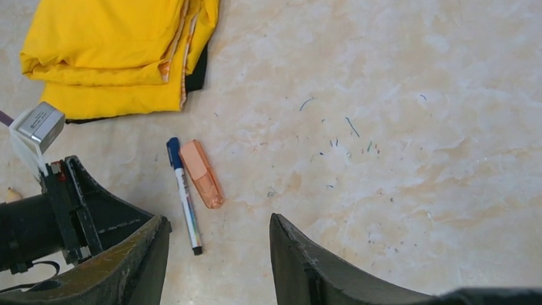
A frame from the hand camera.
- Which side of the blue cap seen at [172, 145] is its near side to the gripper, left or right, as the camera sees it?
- Right
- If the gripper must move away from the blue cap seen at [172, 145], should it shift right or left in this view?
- Right
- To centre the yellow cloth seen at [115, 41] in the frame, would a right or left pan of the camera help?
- Left
